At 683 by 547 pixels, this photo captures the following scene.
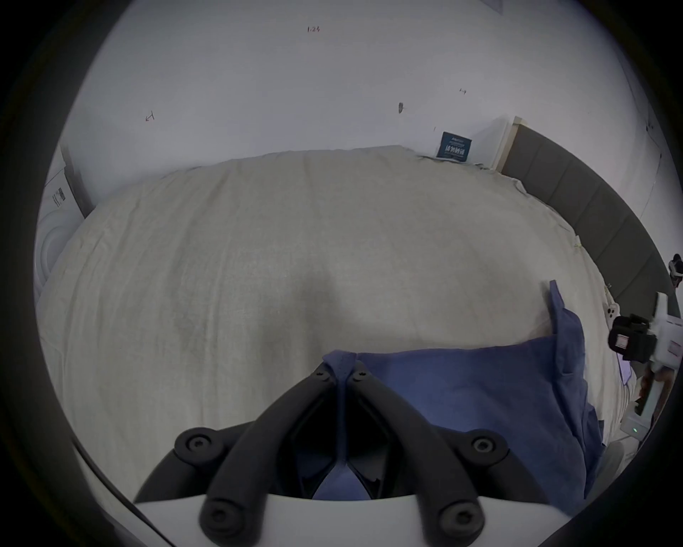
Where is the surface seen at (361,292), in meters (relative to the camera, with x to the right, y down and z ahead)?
(0.023, 0.023, 0.243)

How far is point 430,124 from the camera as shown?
2.084 ft

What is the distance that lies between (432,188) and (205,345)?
550mm

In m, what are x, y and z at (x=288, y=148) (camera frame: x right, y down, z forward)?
(-0.202, -0.473, 0.650)

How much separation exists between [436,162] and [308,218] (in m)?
0.58

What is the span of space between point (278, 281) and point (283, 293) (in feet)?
0.07

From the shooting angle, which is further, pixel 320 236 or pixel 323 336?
pixel 320 236

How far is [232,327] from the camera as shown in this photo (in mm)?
199

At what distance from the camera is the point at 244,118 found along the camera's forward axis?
0.52 meters

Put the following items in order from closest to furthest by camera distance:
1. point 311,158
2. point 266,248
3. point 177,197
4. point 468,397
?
point 468,397, point 266,248, point 177,197, point 311,158

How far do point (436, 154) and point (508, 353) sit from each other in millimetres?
882

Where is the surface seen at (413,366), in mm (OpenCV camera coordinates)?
(69, 89, 175)

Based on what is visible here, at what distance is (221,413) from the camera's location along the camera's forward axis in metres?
0.14

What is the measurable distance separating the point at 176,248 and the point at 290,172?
1.061 feet

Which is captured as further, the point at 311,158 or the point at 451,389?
the point at 311,158

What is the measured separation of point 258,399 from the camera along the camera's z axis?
158 millimetres

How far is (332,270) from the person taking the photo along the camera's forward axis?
0.26 metres

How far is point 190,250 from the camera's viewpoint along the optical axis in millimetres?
265

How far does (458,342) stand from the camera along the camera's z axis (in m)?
0.21

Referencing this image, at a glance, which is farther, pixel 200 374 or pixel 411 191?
pixel 411 191

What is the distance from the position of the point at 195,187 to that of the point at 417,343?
60.6cm

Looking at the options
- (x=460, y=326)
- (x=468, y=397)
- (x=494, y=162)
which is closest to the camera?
(x=468, y=397)

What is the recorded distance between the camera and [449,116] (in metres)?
0.60
